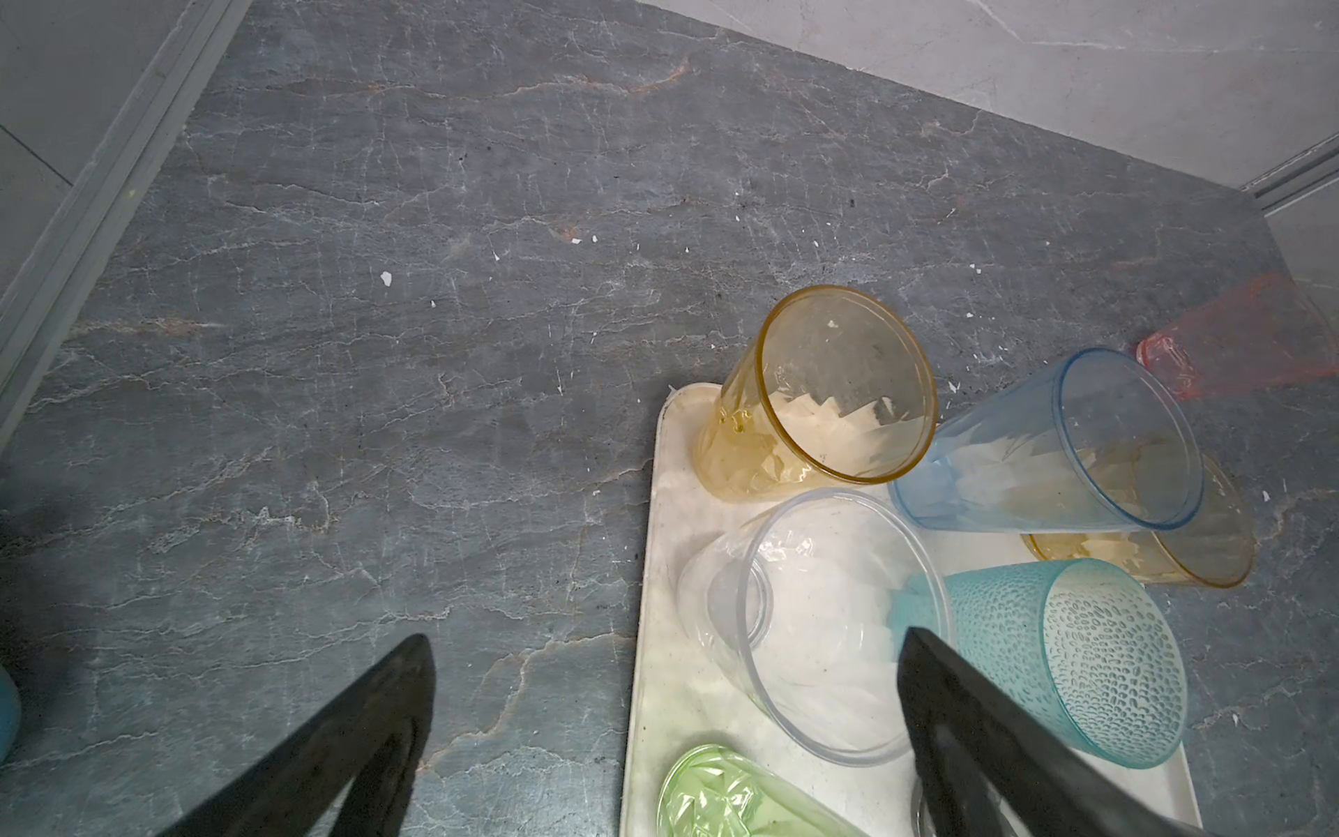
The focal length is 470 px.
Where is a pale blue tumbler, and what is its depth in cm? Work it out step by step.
Location: (1043, 480)
Endpoints: (1043, 371), (1047, 531)
Size in pixels = √((1047 - 1043)² + (531 - 371)²) = 160 px
Actual size ≈ 7.8 cm
Distance = focal length × actual size / size in pixels = 470 × 7.8 / 160 = 22.9 cm
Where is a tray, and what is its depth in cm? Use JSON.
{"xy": [690, 710], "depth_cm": 26.9}
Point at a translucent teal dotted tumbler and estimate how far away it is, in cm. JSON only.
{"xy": [1062, 629], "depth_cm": 21.0}
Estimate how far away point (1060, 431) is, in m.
0.216
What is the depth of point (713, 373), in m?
0.345
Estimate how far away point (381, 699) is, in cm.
7.9
